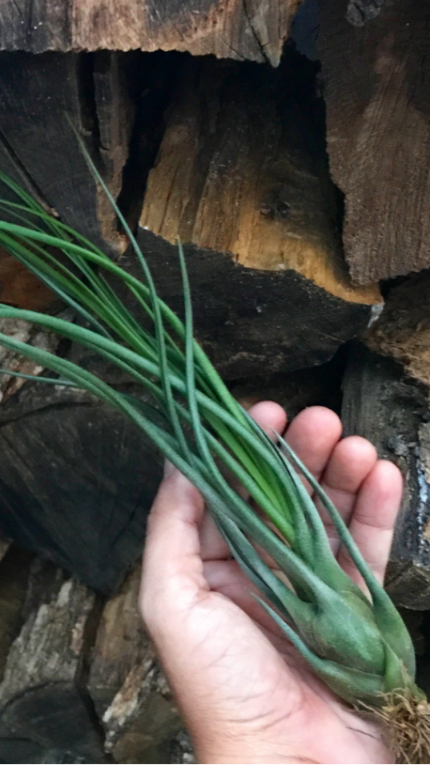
What's the camera depth reading for the firewood at (252, 220) in inches? Return JSON.
Answer: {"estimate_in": 17.9}
